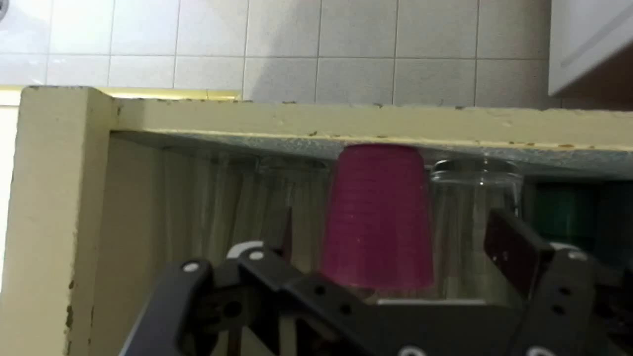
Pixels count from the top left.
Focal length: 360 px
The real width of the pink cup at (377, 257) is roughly seven centimetres.
